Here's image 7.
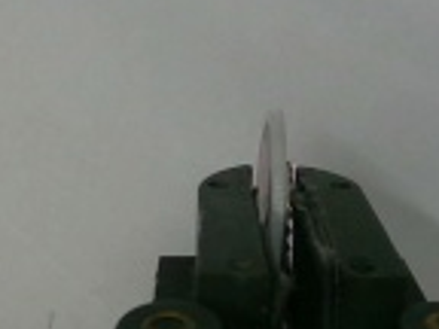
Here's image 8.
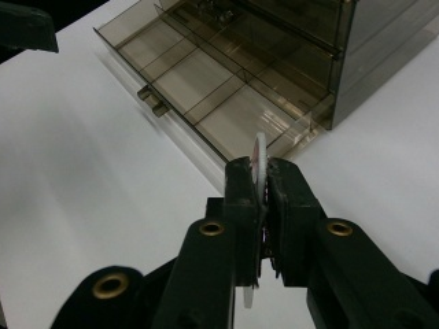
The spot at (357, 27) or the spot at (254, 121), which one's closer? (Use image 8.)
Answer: the spot at (357, 27)
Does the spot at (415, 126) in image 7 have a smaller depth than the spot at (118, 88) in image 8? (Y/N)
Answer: Y
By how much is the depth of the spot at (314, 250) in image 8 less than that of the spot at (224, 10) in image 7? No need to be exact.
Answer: 75 mm
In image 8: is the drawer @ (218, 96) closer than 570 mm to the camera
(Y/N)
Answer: Y
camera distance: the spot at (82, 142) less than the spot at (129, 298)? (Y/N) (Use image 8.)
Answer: N
